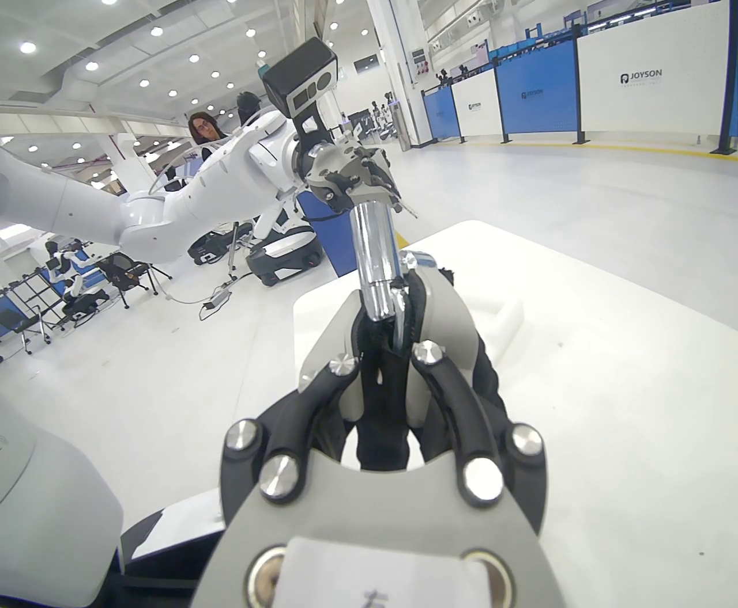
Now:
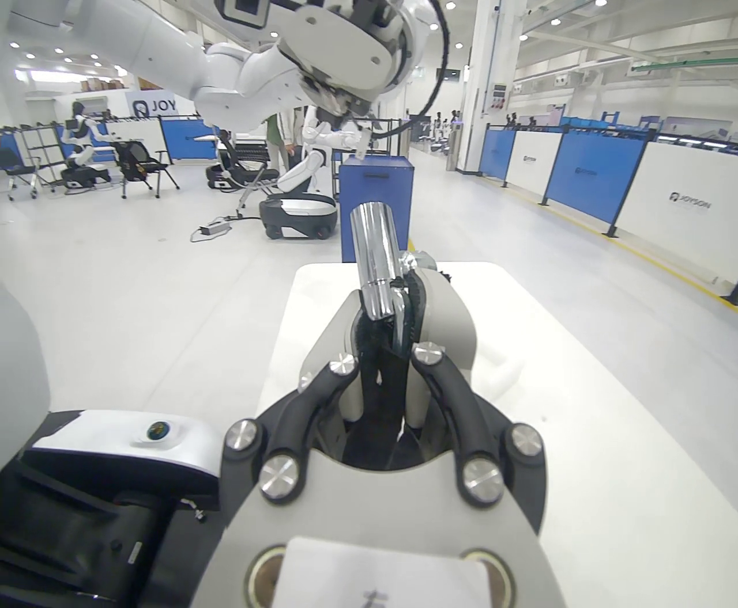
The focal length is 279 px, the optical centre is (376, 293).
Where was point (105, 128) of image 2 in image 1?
[83, 253]
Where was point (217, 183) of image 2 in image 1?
[202, 258]
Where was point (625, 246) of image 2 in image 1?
[599, 146]
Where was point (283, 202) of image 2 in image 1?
[266, 249]
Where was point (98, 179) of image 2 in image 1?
[98, 302]
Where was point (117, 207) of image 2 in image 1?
[125, 318]
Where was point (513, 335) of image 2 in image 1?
[507, 279]
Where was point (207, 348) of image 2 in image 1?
[252, 408]
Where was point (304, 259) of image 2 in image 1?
[304, 291]
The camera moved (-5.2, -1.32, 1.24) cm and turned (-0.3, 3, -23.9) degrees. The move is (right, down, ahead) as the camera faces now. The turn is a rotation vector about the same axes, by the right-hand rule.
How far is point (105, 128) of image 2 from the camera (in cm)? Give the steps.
In image 1: (83, 253)
Lens distortion: too large to triangulate
Depth ≈ 394.5 cm
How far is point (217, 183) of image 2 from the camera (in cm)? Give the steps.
In image 1: (202, 258)
Lens distortion: too large to triangulate
Depth ≈ 424.3 cm
